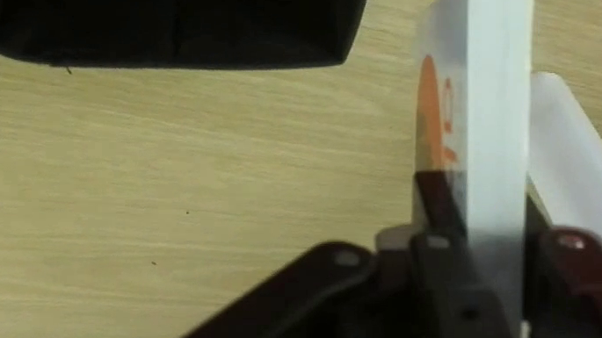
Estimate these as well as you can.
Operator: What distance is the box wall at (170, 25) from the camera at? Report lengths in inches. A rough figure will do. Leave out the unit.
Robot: 13
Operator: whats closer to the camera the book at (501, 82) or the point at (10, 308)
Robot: book at (501, 82)
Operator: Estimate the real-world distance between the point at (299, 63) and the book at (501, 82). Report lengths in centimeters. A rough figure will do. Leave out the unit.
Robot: 21
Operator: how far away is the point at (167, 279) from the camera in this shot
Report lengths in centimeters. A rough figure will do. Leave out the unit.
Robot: 56
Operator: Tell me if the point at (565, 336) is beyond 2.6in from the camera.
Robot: yes
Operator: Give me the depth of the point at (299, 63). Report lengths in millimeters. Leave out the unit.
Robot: 324
